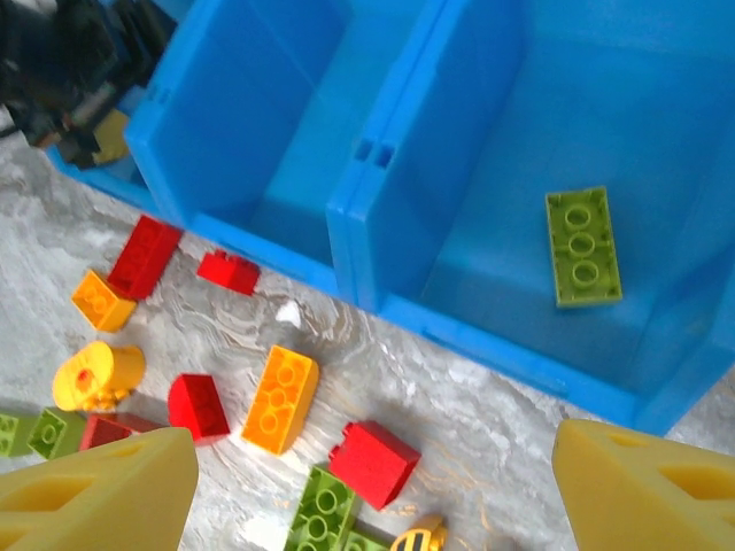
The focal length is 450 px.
Question: Moving sideways, through which edge could the green brick located at (580,229) leave the frame after the shorter trip: left or right?
Answer: right

Question: If the camera panned left, would the green brick located at (580,229)'s distance from the centre of the view grow?
Answer: yes

